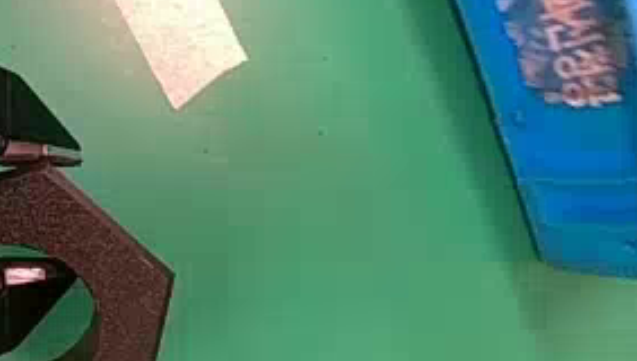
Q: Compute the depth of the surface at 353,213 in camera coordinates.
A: That's 295 millimetres.
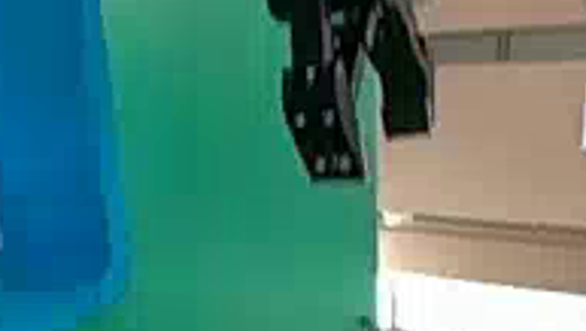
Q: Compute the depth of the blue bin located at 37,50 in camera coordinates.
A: That's 367 millimetres.
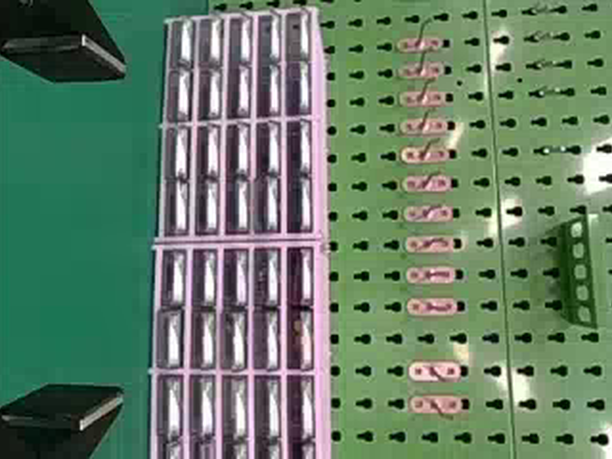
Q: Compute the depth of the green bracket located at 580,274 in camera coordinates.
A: That's 587 millimetres.
